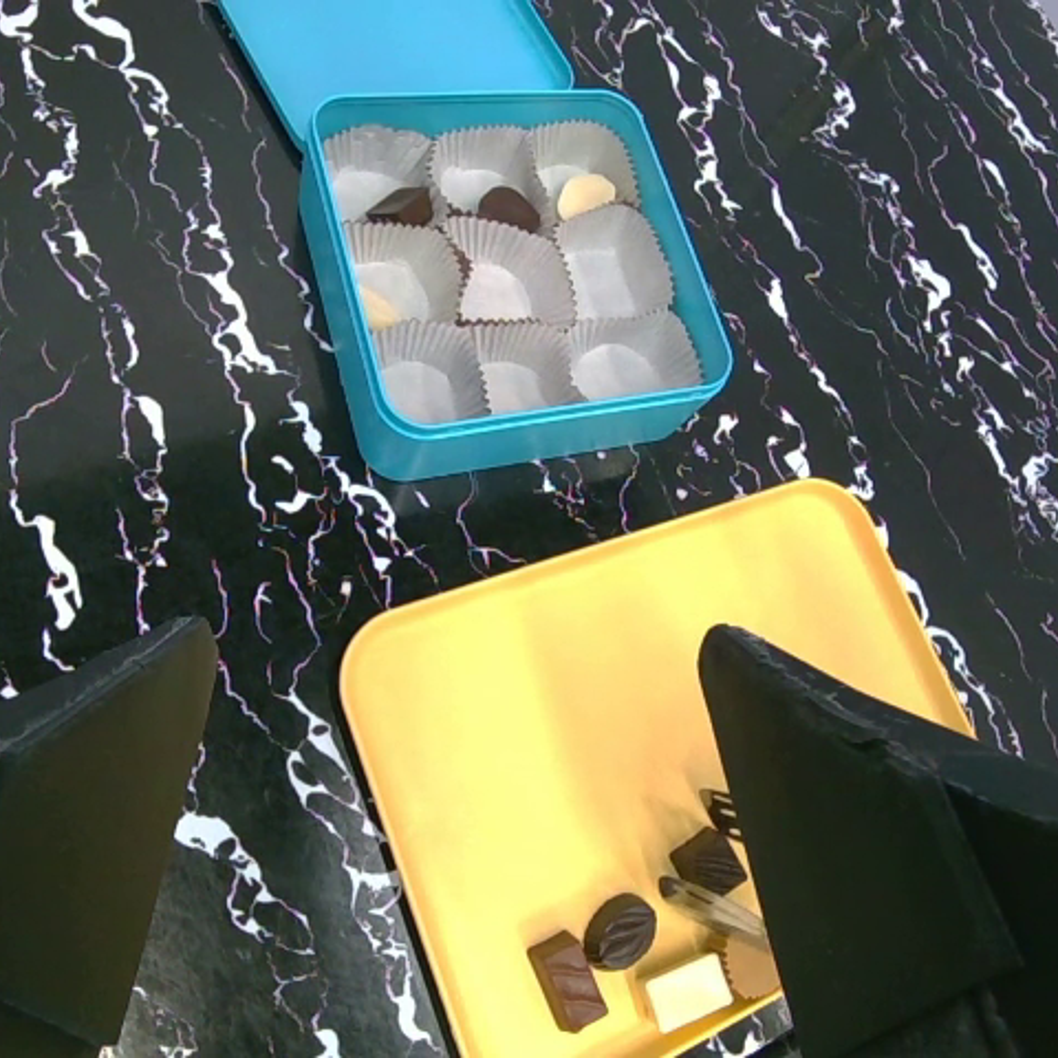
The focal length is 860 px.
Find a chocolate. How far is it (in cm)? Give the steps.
Pixel: (620, 935)
Edge pixels: (592, 961), (646, 907)
Span in pixels = sqrt((646 - 592)^2 + (961 - 907)^2) = 76 px
Real span ≈ 3.3 cm
Depth = focal length * real span / span in pixels = 860 * 3.3 / 76 = 37.3 cm
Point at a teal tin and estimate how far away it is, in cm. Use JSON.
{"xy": [433, 67], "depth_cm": 51.2}
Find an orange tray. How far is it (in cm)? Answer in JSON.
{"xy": [525, 706], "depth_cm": 40.3}
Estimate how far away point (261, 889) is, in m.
0.354
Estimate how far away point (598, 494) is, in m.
0.451
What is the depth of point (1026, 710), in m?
0.478
